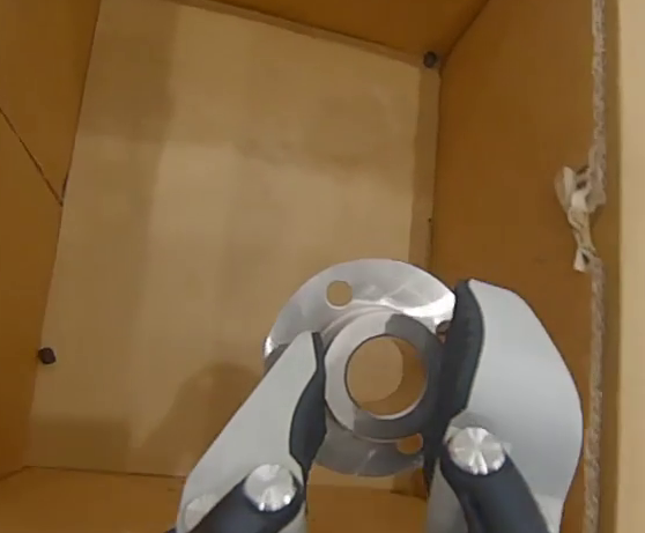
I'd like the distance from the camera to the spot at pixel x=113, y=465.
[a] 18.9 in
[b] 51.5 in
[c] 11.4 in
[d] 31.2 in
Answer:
c
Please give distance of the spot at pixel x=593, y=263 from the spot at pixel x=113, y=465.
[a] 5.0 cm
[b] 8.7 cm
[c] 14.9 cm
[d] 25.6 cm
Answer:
d
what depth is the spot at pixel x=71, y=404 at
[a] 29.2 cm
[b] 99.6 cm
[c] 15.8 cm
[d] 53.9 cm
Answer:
a
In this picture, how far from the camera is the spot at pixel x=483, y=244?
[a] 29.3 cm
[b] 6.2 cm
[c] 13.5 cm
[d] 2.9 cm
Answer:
a
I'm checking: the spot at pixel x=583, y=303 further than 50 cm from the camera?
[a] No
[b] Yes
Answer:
a
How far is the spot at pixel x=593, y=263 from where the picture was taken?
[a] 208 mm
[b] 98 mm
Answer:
a
